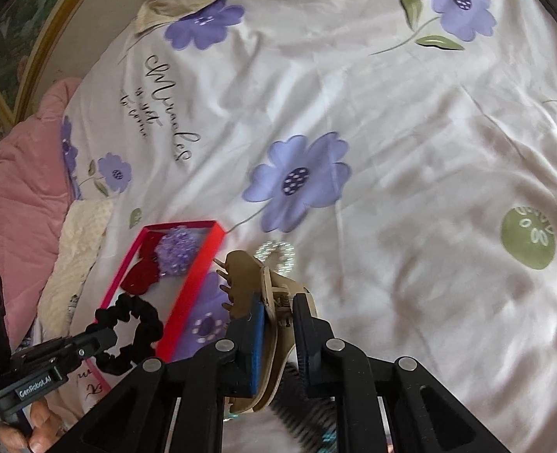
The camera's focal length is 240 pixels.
**Which is the far one, the surface at column 208, row 78 or the surface at column 467, row 320?**
The surface at column 208, row 78

**Find the depth of the surface at column 312, row 410. Measure in cm. Round it. Say it as you would aloud.**
Fourteen centimetres

**From the surface at column 208, row 78, how far is the white satin bedspread at column 407, row 134? Measure in cm. Round it. Say it as you would aloud.**
Thirty-five centimetres

**Taking the white satin bedspread at column 407, row 134 as the closer one, how much farther is the surface at column 159, row 207? Measure in cm. Round it. Say it as you would aloud.**
Eighteen centimetres

